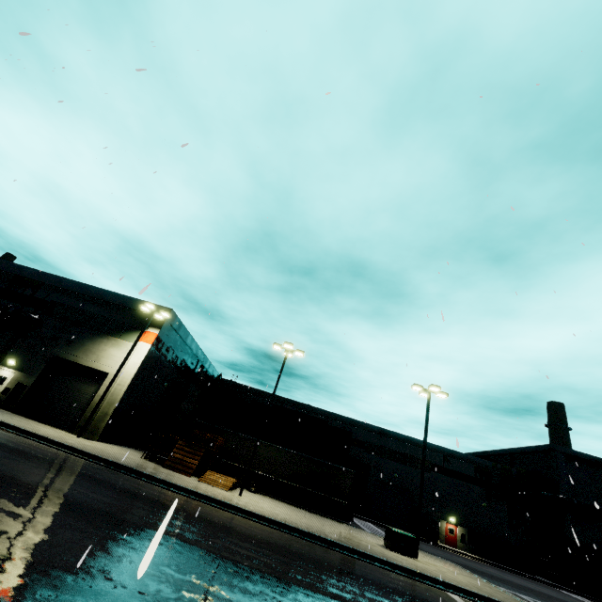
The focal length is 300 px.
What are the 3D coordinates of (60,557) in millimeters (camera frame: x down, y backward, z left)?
(4424, -5195, 4148)

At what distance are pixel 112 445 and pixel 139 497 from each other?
13.9 meters

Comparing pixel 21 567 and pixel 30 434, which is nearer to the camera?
pixel 21 567

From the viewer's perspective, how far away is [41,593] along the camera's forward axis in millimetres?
4133

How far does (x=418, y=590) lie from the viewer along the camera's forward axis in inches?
447

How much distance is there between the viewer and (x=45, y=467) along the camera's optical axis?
10.8 meters

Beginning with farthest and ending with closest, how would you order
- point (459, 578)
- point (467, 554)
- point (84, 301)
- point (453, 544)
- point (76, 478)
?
point (453, 544), point (467, 554), point (84, 301), point (459, 578), point (76, 478)

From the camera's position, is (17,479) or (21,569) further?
(17,479)

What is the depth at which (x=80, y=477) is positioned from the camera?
1104 cm

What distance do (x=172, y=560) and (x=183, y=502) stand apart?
6965 millimetres

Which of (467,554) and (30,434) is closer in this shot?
(30,434)

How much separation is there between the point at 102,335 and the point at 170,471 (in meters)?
13.1

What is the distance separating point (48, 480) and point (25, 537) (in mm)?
5019

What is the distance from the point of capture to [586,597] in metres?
32.7

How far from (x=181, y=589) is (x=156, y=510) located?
562 cm

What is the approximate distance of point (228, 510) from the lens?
13.8 metres

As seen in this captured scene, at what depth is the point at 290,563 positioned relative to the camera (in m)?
9.23

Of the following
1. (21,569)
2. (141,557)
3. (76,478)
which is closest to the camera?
(21,569)

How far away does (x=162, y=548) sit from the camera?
7051 mm

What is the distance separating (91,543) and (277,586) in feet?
14.0

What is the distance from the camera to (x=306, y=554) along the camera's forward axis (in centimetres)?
1101

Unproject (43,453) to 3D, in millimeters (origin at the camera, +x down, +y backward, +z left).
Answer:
(6538, -12875, 11004)

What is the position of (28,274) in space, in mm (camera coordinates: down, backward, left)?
(-2435, -27344, 24738)
